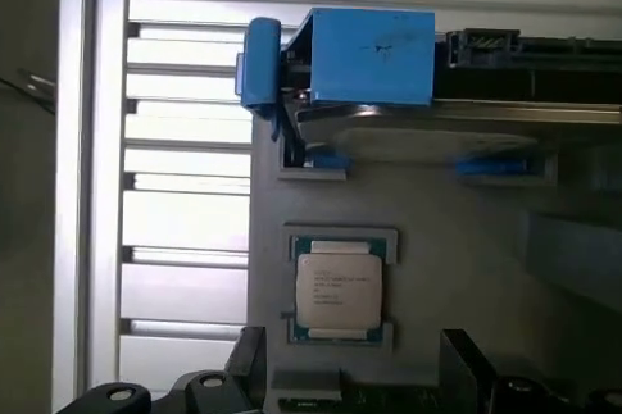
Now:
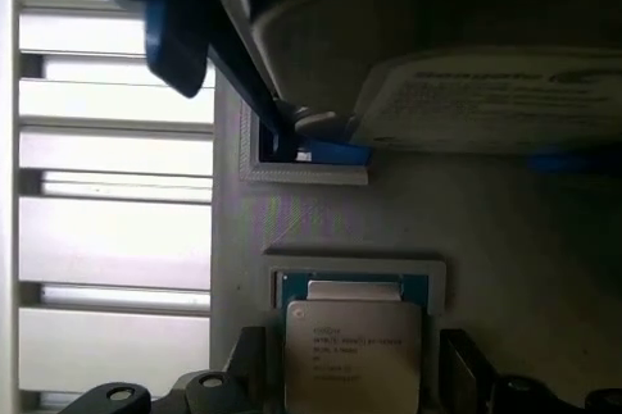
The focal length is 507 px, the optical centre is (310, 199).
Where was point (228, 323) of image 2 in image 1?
[260, 272]
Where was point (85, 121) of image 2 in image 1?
[167, 141]
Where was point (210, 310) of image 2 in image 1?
[248, 263]
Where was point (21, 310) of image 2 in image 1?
[123, 265]
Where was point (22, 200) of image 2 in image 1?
[125, 193]
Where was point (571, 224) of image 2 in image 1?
[478, 207]
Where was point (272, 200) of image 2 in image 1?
[288, 192]
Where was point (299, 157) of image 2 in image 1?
[305, 164]
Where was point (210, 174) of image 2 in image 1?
[249, 176]
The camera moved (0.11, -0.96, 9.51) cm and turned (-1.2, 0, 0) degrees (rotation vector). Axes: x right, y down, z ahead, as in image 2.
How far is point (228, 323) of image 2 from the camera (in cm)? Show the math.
In image 1: (260, 272)
Lens distortion: small
Without the rotation = (260, 272) rotated by (1.2, 0, 0) degrees = (260, 261)
Disparity in y = 261 - 323 = -62 px
Pixels from centre = 261 - 199 = 62 px
Depth = (focal length * move down - pixels from centre * move ahead) / disparity = (507 * (-0.96) - 62 * 9.51) / (-62) = (-486.72 - 589.62) / (-62) = -1076.34 / (-62) = 17.4 cm
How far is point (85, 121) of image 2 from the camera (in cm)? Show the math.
In image 1: (167, 141)
Lens distortion: small
Without the rotation = (167, 141) rotated by (1.2, 0, 0) degrees = (167, 130)
Disparity in x = 167 - 85 = 82 px
Pixels from centre = 167 - 310 = -143 px
Depth = (focal length * move right - pixels from centre * move ahead) / disparity = (507 * 0.11 - (-143) * 9.51) / 82 = (55.77 - (-1359.93)) / 82 = 1415.7 / 82 = 17.3 cm
